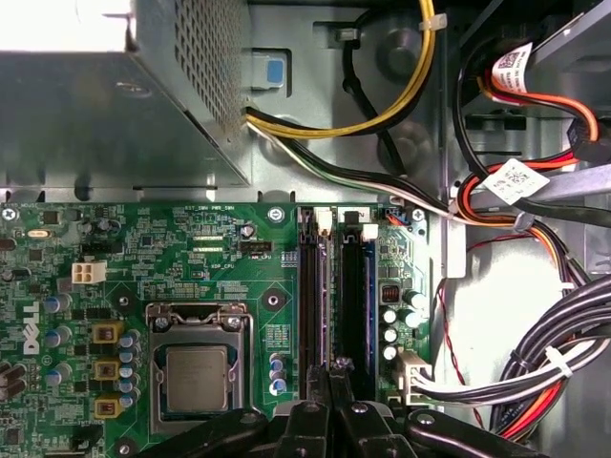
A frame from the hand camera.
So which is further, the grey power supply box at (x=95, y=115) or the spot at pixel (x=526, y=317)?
spot at pixel (x=526, y=317)
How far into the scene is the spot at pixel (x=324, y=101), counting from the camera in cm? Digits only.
20.5
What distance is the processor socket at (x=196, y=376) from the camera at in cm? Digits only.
18.6
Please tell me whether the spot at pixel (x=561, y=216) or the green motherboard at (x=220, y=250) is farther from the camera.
green motherboard at (x=220, y=250)
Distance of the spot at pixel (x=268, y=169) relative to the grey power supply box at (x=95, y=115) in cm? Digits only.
12.7
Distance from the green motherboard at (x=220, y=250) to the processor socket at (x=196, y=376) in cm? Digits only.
6.3
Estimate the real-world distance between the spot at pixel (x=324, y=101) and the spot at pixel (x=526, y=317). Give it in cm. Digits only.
16.7
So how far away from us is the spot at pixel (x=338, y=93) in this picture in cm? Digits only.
20.5
